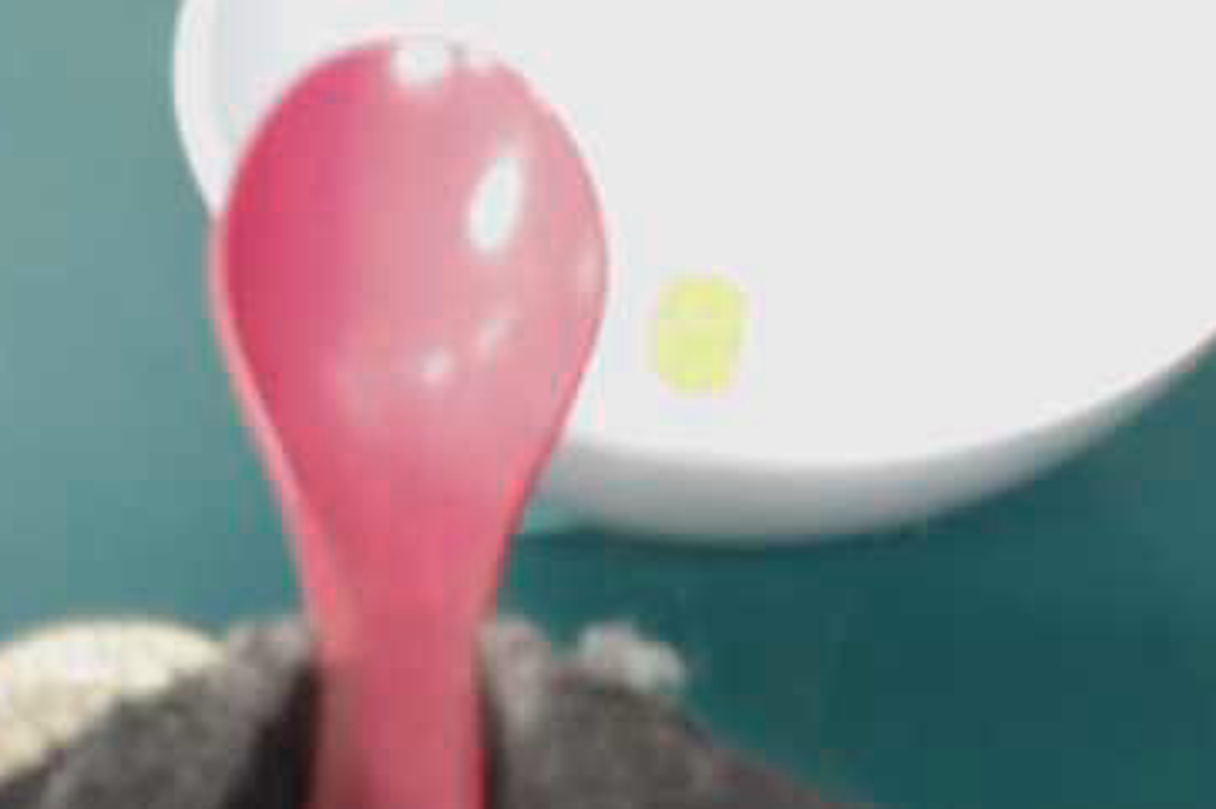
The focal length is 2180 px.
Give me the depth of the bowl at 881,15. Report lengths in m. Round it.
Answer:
Roughly 0.35 m from the viewpoint.
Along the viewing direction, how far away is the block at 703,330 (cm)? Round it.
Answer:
Roughly 31 cm.
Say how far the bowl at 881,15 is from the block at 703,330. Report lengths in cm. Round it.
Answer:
Close to 8 cm.
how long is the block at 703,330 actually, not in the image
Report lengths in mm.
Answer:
It measures roughly 18 mm.
